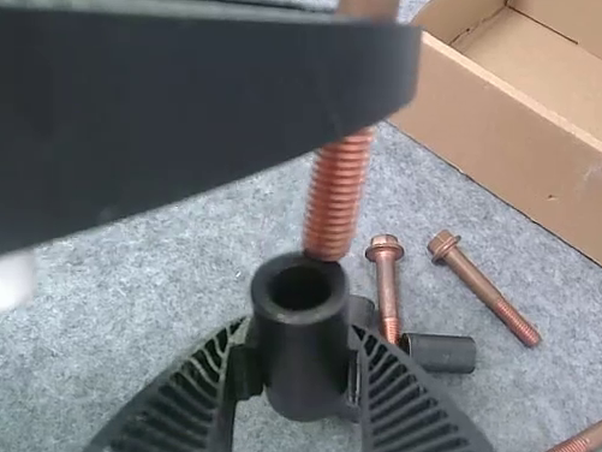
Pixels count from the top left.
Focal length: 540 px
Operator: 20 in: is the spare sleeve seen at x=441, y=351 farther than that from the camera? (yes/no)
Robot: No
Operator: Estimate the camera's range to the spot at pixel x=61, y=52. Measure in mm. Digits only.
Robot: 50
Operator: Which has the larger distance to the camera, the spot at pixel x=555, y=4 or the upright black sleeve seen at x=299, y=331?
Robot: spot at pixel x=555, y=4
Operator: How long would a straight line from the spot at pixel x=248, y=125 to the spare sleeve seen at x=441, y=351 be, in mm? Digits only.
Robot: 214
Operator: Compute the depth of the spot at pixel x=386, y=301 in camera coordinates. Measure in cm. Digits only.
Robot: 27.1
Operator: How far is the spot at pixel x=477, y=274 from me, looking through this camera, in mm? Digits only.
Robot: 285
